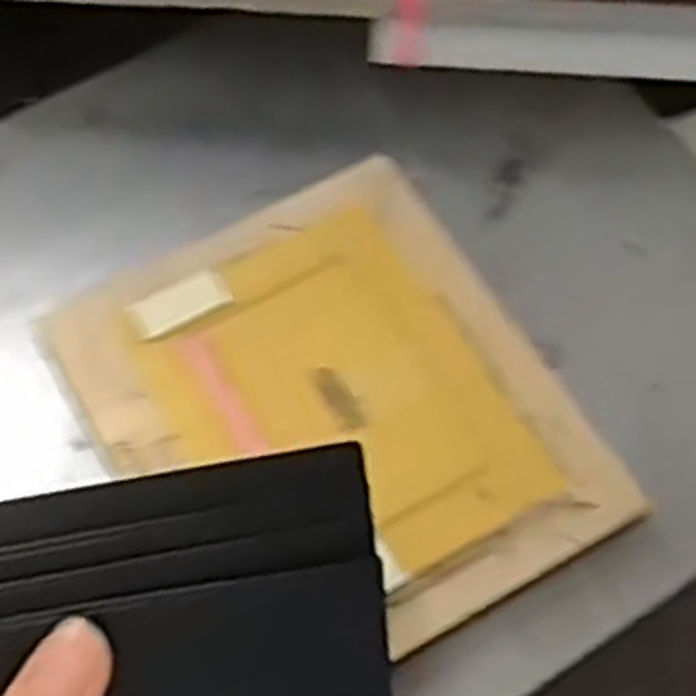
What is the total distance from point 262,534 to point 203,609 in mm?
27

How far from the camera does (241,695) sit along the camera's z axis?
282 mm

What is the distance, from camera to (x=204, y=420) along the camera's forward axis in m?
0.409

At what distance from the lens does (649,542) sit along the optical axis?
1.419 feet

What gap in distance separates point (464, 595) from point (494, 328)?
103 mm

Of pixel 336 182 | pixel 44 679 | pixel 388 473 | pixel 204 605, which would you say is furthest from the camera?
pixel 336 182

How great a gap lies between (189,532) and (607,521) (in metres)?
0.192

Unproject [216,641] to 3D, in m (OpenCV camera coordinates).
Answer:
(-0.032, 0.073, 0.281)

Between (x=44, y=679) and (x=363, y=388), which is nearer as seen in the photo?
(x=44, y=679)

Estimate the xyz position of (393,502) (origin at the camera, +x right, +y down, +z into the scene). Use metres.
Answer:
(0.016, 0.054, 0.403)

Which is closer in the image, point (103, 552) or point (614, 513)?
point (103, 552)

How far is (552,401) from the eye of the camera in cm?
42.9

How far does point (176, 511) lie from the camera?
267 millimetres

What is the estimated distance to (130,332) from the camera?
1.391ft

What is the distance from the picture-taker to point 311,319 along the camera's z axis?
43.0 centimetres

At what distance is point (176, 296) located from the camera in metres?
0.433

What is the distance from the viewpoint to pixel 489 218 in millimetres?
492

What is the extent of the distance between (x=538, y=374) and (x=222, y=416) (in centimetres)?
12.0

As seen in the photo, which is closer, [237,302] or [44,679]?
[44,679]

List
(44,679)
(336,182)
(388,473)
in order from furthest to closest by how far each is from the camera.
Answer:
(336,182), (388,473), (44,679)

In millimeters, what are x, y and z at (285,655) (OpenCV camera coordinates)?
(-15, 76, 281)

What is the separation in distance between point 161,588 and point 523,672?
0.602 ft

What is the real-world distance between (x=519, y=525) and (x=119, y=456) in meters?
0.146
